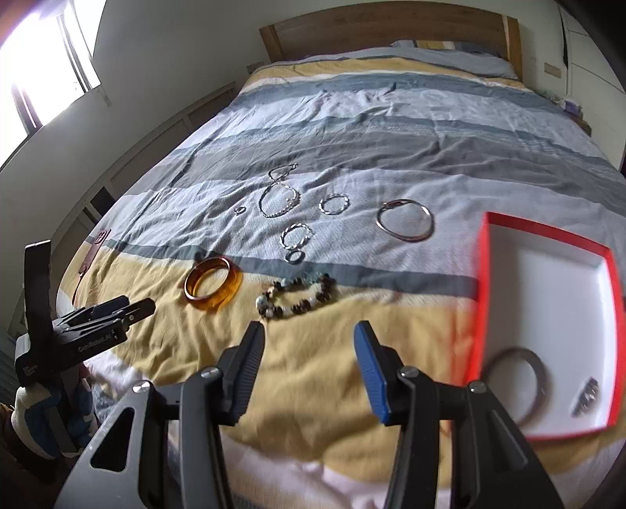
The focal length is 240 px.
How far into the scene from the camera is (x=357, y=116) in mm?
499

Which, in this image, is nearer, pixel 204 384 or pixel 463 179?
pixel 204 384

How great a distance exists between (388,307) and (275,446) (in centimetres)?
15.7

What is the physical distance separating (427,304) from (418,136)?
357 millimetres

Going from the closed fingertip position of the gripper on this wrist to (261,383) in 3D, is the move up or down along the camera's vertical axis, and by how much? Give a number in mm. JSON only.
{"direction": "down", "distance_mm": 64}

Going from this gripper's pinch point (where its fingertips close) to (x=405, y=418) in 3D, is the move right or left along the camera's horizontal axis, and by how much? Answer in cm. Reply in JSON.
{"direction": "right", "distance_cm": 2.7}

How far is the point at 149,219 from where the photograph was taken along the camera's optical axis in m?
0.442

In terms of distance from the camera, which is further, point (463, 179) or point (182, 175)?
point (182, 175)

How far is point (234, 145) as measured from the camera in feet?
1.855

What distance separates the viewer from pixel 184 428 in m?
0.048

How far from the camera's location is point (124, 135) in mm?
965

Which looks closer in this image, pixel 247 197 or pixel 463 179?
pixel 463 179

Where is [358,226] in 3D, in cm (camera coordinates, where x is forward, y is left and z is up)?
(27.7, -5.7, 4.3)

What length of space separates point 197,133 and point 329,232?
873 millimetres

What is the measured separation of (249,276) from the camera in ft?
0.904

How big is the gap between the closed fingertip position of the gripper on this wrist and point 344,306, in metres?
0.095

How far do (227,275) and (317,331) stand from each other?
13.5cm

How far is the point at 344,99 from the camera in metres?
0.633

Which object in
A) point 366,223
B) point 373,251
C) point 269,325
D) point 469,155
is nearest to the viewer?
point 269,325

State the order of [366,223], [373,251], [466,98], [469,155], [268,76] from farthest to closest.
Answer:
[268,76] > [466,98] > [469,155] > [366,223] > [373,251]

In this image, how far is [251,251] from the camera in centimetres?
29.9

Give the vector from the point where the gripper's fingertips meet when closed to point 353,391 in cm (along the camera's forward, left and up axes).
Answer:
(3.7, -3.3, -6.3)

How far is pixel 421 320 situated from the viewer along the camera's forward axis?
0.191m

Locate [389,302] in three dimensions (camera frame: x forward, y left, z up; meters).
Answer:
(0.211, -0.073, -0.036)

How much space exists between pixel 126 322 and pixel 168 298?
0.371 ft

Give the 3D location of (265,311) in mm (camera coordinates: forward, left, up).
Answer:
(233, 44, -47)

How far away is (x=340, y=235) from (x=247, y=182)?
0.768ft
